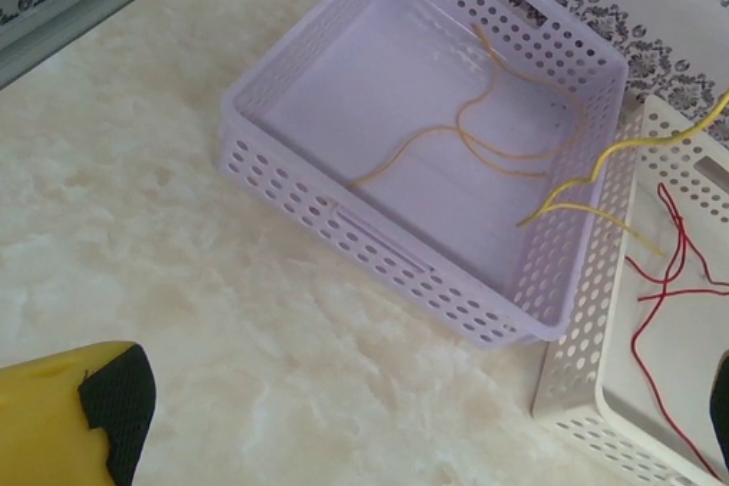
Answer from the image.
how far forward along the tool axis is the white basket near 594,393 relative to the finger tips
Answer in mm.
181 mm

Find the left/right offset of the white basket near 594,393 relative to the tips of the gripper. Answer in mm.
right by 101 mm

